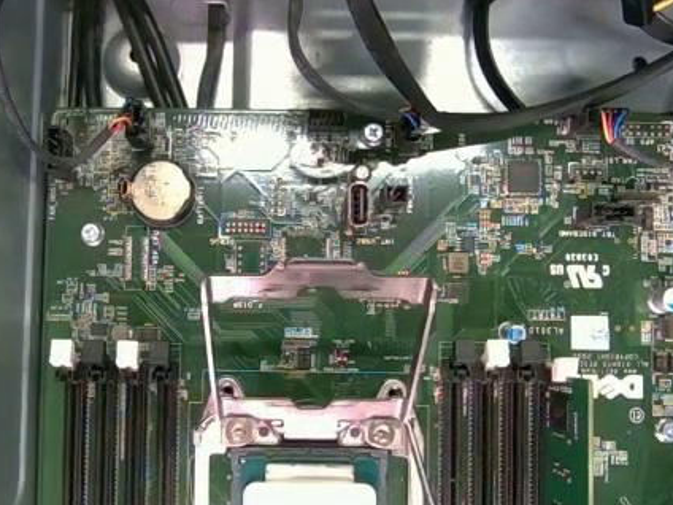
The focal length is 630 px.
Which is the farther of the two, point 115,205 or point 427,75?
point 427,75

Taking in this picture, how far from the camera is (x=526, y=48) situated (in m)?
0.244

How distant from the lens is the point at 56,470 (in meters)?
0.194

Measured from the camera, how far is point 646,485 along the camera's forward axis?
21.1 cm

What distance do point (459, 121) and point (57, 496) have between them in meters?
0.181

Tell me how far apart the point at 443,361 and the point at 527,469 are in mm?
44

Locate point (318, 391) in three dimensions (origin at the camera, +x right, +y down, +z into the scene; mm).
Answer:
(-6, 46, 207)

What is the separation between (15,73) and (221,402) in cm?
12.2

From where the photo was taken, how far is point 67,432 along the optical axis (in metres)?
0.194

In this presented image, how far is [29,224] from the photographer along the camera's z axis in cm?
20.1

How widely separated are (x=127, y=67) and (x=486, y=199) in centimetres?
13.8

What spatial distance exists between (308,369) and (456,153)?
89 millimetres

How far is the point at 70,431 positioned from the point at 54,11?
14.7 centimetres

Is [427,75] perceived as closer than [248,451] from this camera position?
No

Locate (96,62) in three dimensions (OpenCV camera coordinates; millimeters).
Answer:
(-89, -70, 232)

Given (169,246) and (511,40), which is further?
(511,40)

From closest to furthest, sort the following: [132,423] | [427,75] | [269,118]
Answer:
[132,423] < [269,118] < [427,75]

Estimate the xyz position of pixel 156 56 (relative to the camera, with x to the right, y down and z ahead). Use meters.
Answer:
(-0.066, -0.071, 0.230)

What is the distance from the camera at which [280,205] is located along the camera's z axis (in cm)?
21.5

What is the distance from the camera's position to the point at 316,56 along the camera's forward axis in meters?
0.237

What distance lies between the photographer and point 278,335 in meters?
0.208

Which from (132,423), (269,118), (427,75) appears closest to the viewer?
(132,423)

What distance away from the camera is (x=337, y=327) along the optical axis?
8.28 inches
